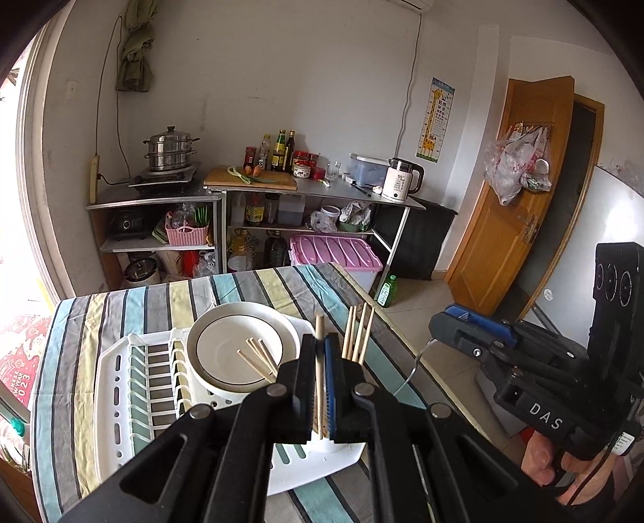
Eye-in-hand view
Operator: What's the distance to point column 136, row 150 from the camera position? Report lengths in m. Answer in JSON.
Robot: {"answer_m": 1.059}
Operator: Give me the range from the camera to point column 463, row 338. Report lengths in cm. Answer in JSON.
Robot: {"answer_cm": 12.5}
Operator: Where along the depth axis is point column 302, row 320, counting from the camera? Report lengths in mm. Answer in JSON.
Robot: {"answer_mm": 450}
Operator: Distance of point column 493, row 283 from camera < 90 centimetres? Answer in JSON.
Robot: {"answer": false}
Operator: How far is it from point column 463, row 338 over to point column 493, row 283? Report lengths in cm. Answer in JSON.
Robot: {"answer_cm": 163.9}
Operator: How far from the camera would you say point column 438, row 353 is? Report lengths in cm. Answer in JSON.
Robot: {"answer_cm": 137.6}
